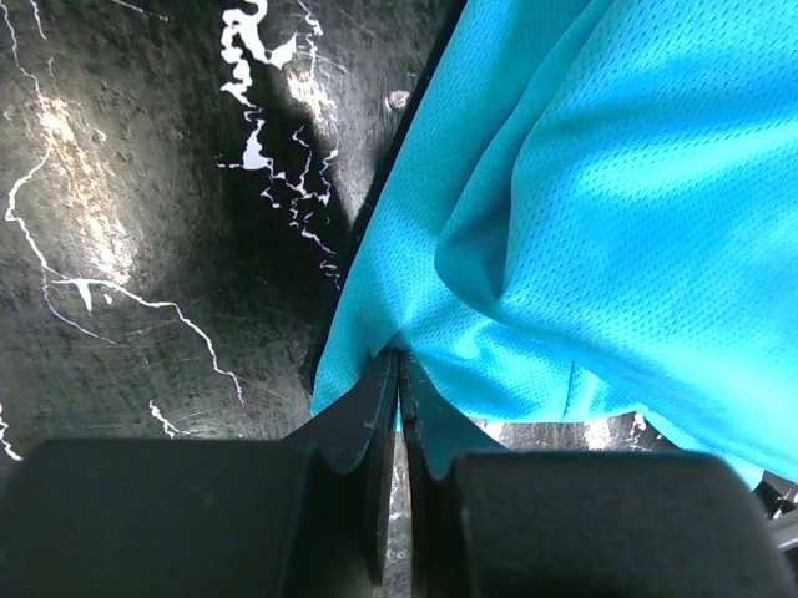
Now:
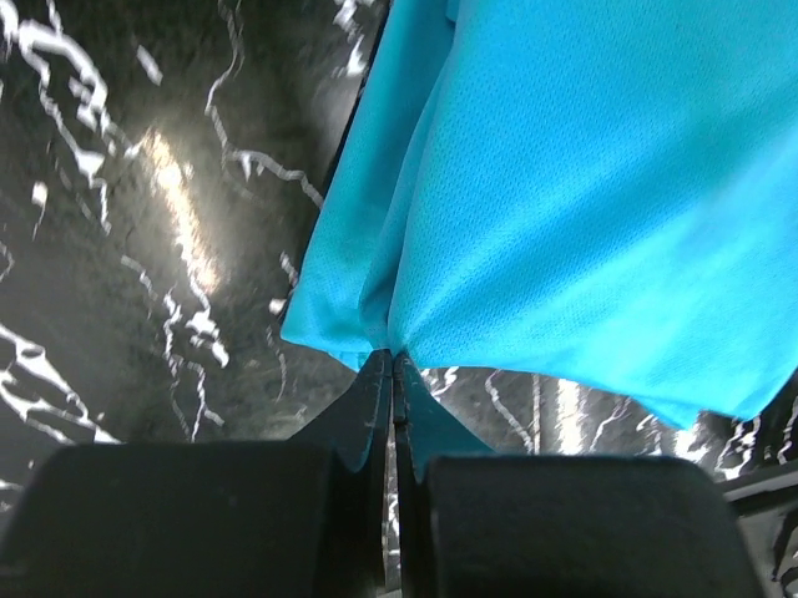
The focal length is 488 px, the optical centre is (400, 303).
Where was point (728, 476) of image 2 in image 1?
hidden
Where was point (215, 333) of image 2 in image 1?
hidden
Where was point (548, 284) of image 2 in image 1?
hidden
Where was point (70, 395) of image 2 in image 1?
out of view
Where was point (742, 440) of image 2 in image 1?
hidden
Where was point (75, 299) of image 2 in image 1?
out of view
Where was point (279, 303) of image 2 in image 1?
hidden
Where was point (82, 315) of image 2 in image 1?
out of view
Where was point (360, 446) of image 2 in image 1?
on the gripper
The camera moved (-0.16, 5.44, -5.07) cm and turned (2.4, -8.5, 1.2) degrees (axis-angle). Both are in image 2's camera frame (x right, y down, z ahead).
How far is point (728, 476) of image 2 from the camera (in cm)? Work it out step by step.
Same point in image 1: hidden, so can't triangulate
Depth by eye: about 31.7 cm
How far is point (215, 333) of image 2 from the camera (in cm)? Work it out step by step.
Same point in image 1: hidden, so can't triangulate
Depth by eye: about 20.2 cm
